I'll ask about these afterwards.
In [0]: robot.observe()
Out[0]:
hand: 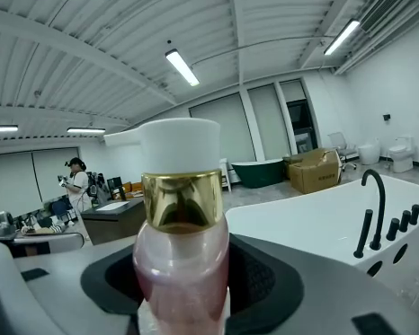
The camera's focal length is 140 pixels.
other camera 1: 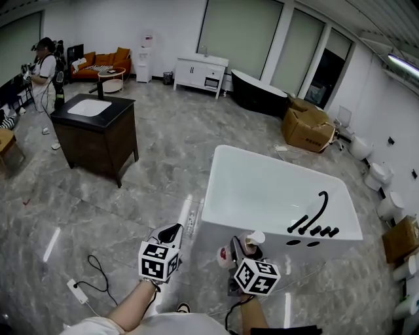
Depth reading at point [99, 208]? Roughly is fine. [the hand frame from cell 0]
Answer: 1.2 metres
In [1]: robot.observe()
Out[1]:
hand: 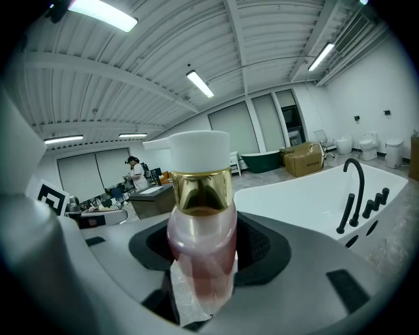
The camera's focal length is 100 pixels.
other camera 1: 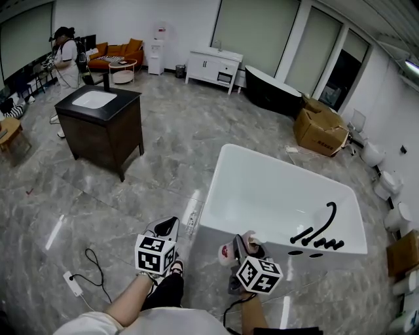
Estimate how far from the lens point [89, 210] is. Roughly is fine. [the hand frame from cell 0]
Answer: 1.2 metres
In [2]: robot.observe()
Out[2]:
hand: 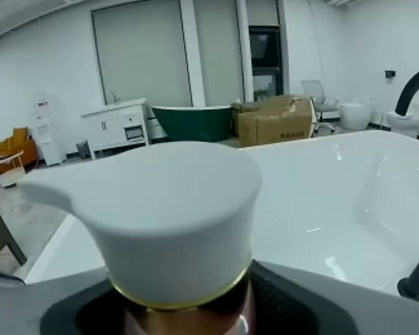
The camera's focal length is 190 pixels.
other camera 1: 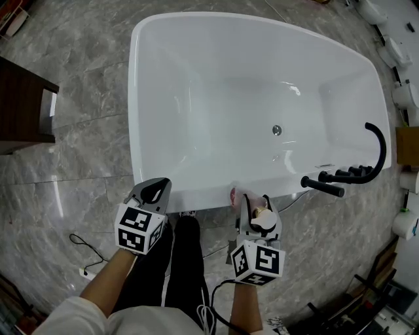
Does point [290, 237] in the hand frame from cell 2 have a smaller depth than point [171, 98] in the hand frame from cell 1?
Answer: Yes
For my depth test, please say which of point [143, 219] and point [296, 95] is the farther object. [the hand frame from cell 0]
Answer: Point [296, 95]
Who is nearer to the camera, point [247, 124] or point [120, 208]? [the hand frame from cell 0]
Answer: Point [120, 208]
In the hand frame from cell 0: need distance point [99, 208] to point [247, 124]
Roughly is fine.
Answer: 3.7 metres
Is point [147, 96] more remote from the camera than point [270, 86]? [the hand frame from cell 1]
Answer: No
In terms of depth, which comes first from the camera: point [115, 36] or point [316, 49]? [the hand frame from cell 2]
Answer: Point [115, 36]
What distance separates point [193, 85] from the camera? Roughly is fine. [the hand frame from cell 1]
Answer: 2.1 metres
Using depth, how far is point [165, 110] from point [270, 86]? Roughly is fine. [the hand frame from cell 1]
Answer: 3.6 metres
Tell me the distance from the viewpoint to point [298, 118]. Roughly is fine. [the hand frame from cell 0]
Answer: 3.4 metres
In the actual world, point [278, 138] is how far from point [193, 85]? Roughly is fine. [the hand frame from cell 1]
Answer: 3.2 metres
